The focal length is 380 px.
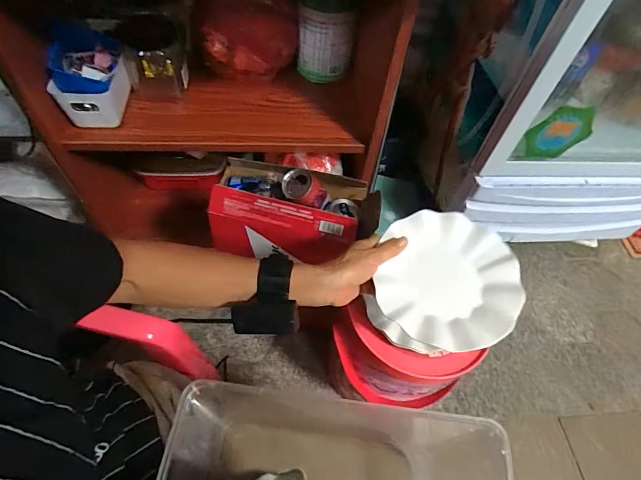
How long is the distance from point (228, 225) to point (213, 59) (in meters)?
0.379

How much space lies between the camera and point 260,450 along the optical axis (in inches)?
17.76

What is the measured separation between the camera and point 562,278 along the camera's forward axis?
3.774 ft

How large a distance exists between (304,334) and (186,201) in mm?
501

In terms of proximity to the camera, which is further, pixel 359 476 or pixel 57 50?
pixel 57 50

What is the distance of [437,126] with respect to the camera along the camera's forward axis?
107.8 cm

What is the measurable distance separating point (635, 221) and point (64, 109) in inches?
54.79

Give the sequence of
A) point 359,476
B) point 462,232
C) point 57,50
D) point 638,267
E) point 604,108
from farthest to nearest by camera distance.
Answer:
point 638,267, point 604,108, point 57,50, point 462,232, point 359,476

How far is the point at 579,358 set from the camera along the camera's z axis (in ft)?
3.292

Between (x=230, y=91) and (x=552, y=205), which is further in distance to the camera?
(x=552, y=205)

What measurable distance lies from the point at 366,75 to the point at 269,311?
0.635 m

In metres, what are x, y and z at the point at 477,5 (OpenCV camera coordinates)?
(0.370, -0.554, 0.896)

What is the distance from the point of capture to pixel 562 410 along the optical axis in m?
0.932

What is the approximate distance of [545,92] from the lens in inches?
28.81

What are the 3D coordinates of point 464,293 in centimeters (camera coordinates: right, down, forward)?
(18.3, 6.9, 48.3)

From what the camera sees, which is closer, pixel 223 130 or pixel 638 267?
pixel 223 130

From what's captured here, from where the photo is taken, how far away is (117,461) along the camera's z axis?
0.359 m

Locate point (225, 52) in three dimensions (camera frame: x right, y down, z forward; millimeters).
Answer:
(-194, -383, 773)

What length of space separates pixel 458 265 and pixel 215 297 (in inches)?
12.12

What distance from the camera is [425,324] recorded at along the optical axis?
1.490 feet

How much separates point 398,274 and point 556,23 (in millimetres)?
543

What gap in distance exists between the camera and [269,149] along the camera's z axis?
2.384 feet

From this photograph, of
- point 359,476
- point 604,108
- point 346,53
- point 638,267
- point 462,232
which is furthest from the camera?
point 638,267
